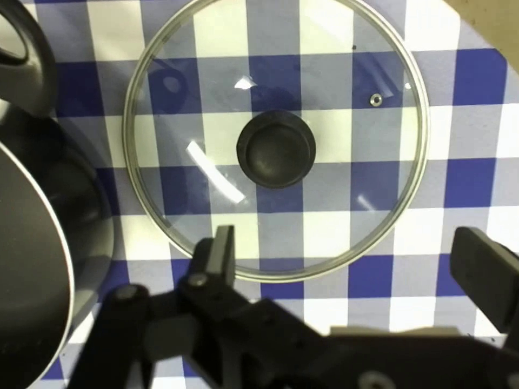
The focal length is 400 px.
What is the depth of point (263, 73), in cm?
31.0
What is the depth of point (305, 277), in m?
0.354
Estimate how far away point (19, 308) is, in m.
0.373
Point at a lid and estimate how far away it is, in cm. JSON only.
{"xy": [277, 148], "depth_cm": 27.2}
